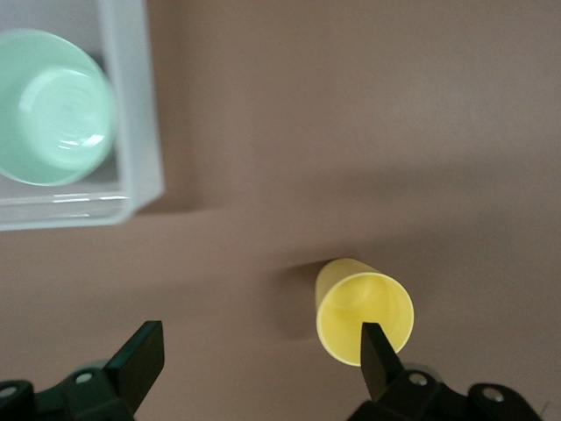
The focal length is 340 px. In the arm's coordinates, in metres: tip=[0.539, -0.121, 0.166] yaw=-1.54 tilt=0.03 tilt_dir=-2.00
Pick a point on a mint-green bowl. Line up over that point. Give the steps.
Mint-green bowl: at (57, 101)
Going straight down, the gripper lands at: (268, 260)
Gap right in the image ≈ -0.189 m
Gap up in the image ≈ 0.155 m
Image right, in the arm's axes = (cos(yaw), sin(yaw)) = (cos(-1.54), sin(-1.54)) = (0.031, -1.000)
Image up, in the arm's axes = (-sin(yaw), cos(yaw)) = (1.000, 0.031)
Move = gap right · image right + gap up · image up = -0.189 · (0.031, -1.000) + 0.155 · (1.000, 0.031) = (0.149, 0.194) m
Target = tip + move = (0.539, -0.121) + (0.149, 0.194) = (0.688, 0.073) m
Length of the move = √(0.149² + 0.194²) = 0.245 m
Already lined up (within 0.02 m)? 0.245 ≥ 0.02, so no
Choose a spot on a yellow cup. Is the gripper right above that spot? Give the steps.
Yellow cup: at (355, 294)
Going straight down, the gripper lands at: (268, 260)
Gap right in the image ≈ 0.086 m
Gap up in the image ≈ -0.037 m
Image right, in the arm's axes = (cos(yaw), sin(yaw)) = (cos(-1.54), sin(-1.54)) = (0.031, -1.000)
Image up, in the arm's axes = (-sin(yaw), cos(yaw)) = (1.000, 0.031)
Move = gap right · image right + gap up · image up = 0.086 · (0.031, -1.000) + (-0.037) · (1.000, 0.031) = (-0.034, -0.087) m
Target = tip + move = (0.539, -0.121) + (-0.034, -0.087) = (0.505, -0.208) m
Length of the move = √((-0.034)² + (-0.087)²) = 0.093 m
Lined up (within 0.02 m)? 0.093 ≥ 0.02, so no
